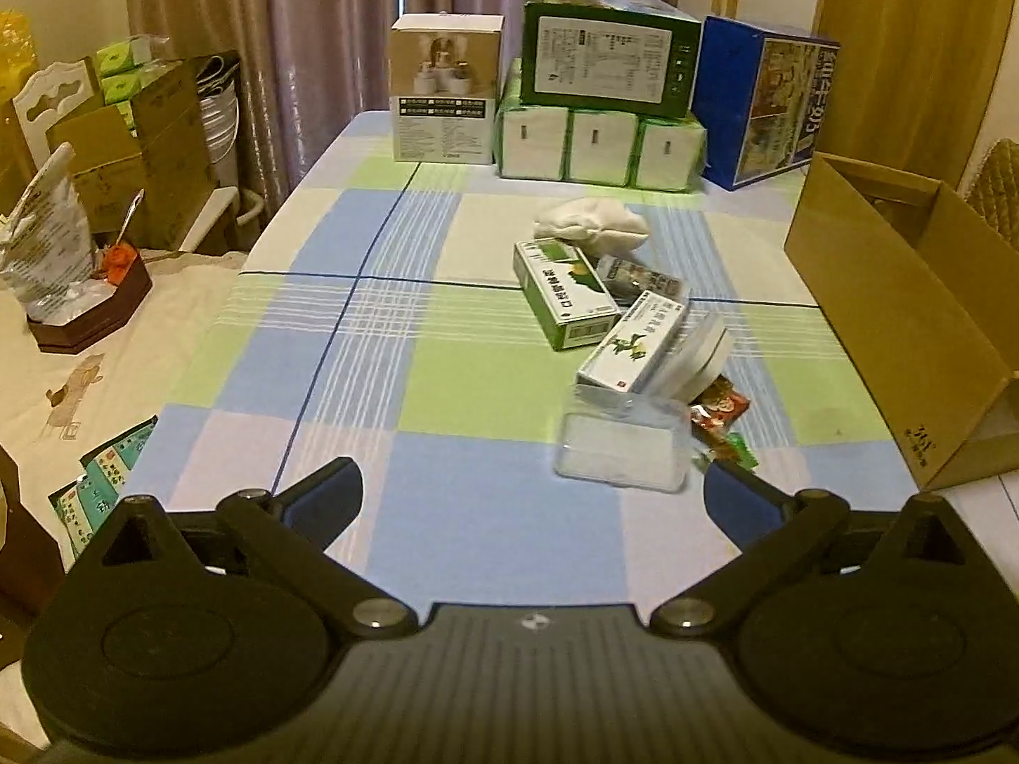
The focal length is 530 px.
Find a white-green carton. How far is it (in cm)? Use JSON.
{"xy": [632, 346], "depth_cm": 38.5}
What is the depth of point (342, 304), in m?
0.44
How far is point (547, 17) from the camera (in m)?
0.50
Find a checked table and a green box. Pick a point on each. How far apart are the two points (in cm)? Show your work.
Checked table: pixel (282, 374), depth ≈ 37.0 cm
Green box: pixel (561, 297), depth ≈ 41.7 cm
Offset in the image plane ≈ 22.4 cm
Depth offset = 41.7 − 37.0 = 4.7 cm
Distance = √(offset in the image plane² + depth offset²) = √(22.4² + 4.7²) = 22.9 cm
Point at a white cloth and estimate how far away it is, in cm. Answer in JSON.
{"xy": [589, 223], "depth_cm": 46.5}
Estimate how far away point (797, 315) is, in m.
0.47
